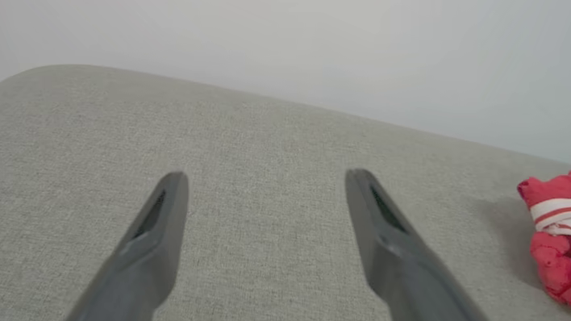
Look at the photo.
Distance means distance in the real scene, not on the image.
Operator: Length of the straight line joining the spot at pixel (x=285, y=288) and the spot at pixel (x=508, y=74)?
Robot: 59.3 centimeters.
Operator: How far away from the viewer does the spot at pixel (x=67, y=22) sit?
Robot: 53.3 centimeters.
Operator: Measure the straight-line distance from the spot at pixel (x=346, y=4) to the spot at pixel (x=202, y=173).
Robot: 37.1 centimeters.
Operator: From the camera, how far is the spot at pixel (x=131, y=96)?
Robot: 40.6 centimeters.
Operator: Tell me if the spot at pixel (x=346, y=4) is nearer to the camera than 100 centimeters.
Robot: Yes.
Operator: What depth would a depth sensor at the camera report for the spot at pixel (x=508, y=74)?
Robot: 65.8 centimeters.
